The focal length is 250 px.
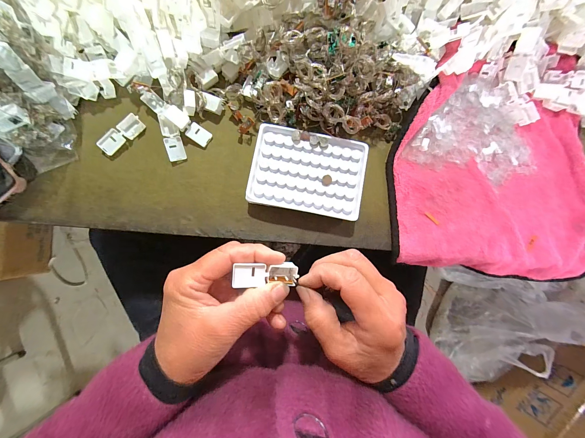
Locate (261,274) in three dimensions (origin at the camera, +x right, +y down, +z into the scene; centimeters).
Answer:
(-2.6, 4.7, 20.8)

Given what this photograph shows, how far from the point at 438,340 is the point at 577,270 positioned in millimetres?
765

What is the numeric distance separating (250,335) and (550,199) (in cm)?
42.9

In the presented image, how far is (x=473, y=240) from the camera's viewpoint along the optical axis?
12.05 inches

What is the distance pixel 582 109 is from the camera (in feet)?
1.020

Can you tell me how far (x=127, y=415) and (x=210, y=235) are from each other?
0.169 metres

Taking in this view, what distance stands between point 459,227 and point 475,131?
12.8cm

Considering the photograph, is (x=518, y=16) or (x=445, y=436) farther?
(x=518, y=16)

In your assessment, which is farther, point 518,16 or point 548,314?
point 548,314

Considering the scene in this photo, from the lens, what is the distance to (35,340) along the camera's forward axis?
934mm

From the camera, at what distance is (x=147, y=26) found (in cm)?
25.8

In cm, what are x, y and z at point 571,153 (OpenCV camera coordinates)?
(35.4, -8.3, 31.2)

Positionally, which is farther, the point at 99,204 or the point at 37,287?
the point at 37,287

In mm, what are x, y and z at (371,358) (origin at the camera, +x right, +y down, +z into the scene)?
(62, 110, 193)

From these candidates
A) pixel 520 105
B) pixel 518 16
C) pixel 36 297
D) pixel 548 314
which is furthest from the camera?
pixel 36 297

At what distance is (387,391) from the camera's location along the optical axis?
0.694 feet

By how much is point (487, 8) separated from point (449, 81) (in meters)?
0.086

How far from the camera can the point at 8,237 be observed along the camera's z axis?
2.621ft

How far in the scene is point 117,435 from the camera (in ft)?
0.588

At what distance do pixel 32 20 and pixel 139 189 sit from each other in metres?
0.181

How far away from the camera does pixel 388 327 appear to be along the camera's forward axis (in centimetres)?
18.2

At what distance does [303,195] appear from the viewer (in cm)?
28.4

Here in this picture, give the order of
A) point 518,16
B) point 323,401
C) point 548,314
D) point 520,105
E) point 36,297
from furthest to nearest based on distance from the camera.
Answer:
point 36,297, point 548,314, point 520,105, point 518,16, point 323,401
